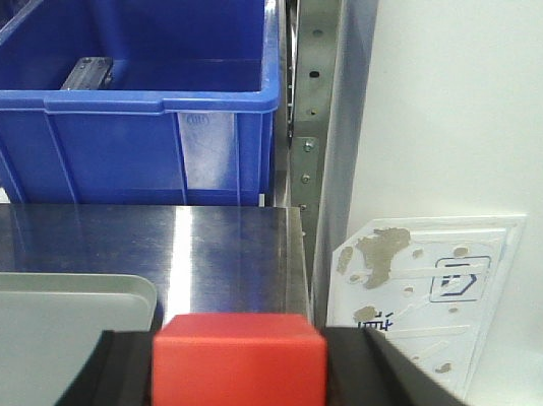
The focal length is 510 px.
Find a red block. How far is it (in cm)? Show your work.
Location: (239, 382)
Edges: (153, 399), (325, 399)
Apparent size = 325 − 153 = 172 px
Actual size ≈ 3.2 cm
Depth = focal length × actual size ÷ apparent size = 510 × 3.2 ÷ 172 = 9.5 cm
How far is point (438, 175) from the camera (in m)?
0.80
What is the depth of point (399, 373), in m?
0.09
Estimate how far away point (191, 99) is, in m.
0.50
